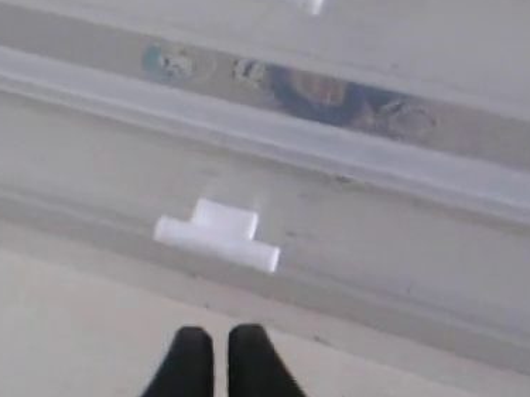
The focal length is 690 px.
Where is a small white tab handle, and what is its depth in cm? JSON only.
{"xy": [221, 230], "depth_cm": 16.1}
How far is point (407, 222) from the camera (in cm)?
18.2
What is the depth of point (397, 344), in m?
0.19
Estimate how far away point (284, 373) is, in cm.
9.8
